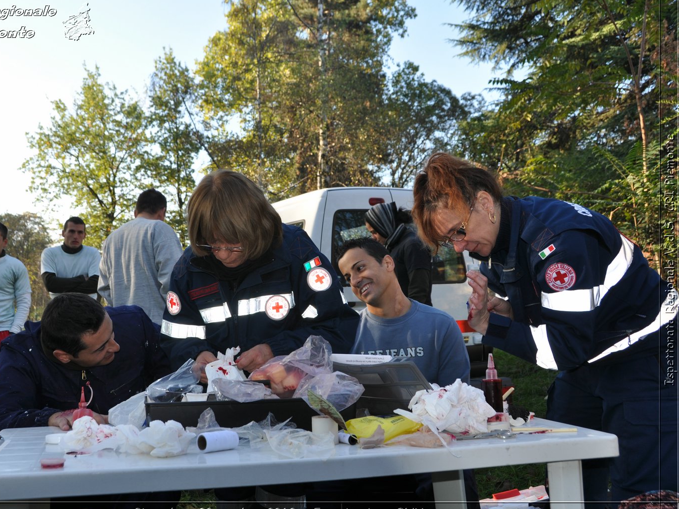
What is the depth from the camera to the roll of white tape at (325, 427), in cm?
172.4
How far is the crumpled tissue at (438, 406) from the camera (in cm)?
173.7
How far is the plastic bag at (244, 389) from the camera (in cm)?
189.1
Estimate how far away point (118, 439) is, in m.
1.616
